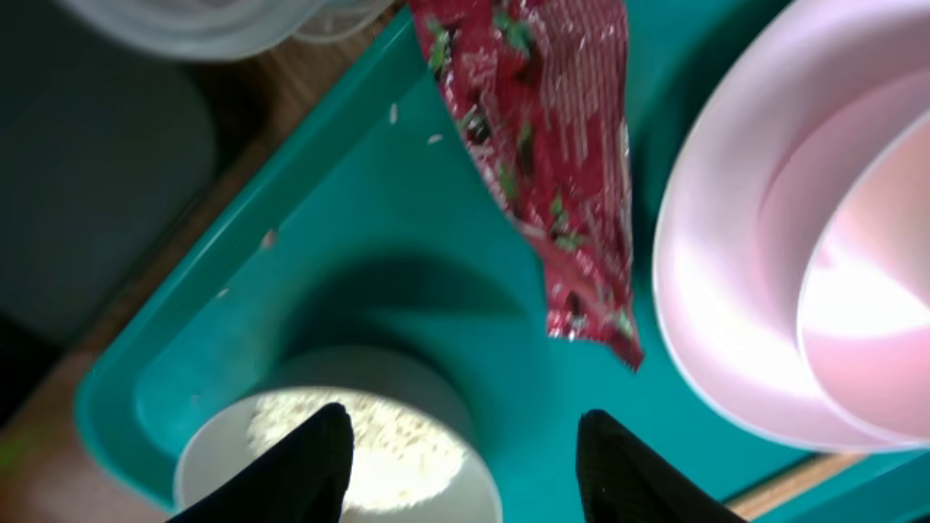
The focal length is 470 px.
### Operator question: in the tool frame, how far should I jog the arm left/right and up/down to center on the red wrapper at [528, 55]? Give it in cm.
It's 1.7 cm right and 6.7 cm up.

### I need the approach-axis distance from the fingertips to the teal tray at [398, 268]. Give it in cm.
About 9.4 cm, forward only.

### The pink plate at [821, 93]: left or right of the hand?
Looks like right.

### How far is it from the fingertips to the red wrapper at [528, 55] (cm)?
9.5 cm, roughly.

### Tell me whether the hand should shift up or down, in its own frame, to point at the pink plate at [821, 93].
Move the gripper up.

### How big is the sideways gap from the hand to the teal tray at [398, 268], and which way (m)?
Something like 0.026 m left.

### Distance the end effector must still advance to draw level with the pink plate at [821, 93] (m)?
Close to 0.085 m.

